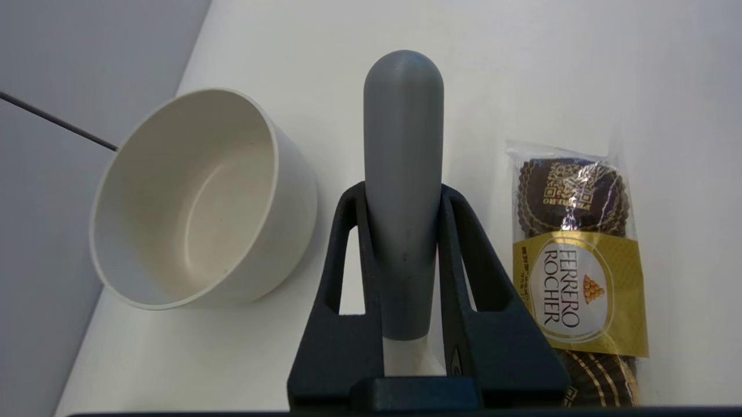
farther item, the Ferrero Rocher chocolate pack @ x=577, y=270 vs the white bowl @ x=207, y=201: The white bowl
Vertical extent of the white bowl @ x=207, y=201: 58 millimeters
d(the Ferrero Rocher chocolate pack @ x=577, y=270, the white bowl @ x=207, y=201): 218 millimeters
